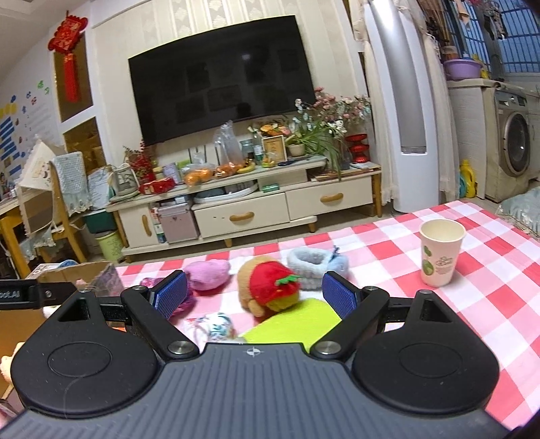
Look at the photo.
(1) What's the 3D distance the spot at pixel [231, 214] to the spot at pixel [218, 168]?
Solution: 0.26 metres.
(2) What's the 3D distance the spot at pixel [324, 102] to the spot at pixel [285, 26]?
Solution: 0.57 metres.
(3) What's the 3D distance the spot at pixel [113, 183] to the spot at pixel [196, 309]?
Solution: 1.47 metres.
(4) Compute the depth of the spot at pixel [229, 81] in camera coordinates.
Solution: 1.40 metres.
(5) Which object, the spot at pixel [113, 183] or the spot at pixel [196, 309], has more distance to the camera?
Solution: The spot at pixel [113, 183].
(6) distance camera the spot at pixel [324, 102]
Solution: 1.42 metres.
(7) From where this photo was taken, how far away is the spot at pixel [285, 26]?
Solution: 1.27 metres.
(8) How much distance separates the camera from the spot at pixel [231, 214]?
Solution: 1.40 metres.
